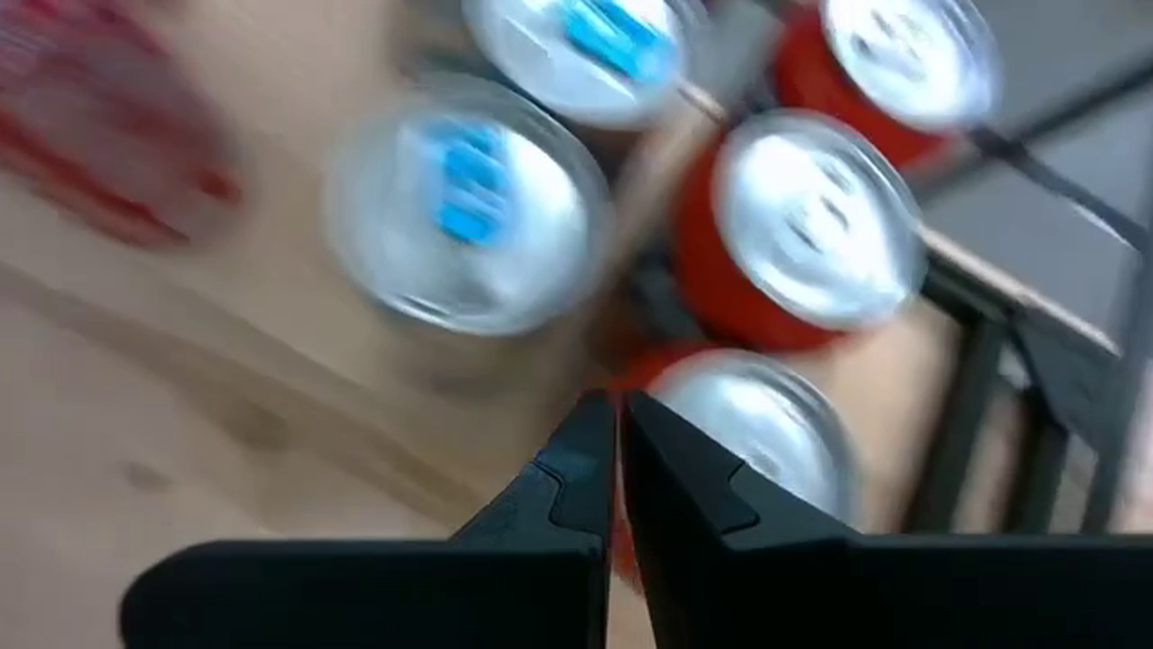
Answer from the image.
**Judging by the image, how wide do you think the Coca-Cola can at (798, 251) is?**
~6 centimeters

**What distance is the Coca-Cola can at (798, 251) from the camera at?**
~14 centimeters

